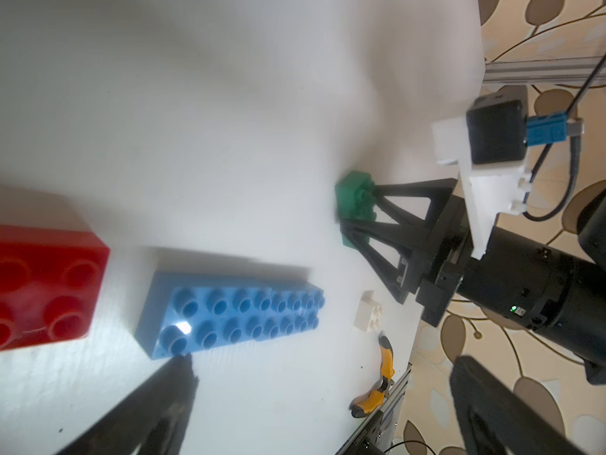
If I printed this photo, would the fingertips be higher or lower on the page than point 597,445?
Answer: higher
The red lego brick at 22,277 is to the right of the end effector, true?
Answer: no
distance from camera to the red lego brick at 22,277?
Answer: roughly 76 millimeters
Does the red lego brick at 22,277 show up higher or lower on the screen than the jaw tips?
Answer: higher
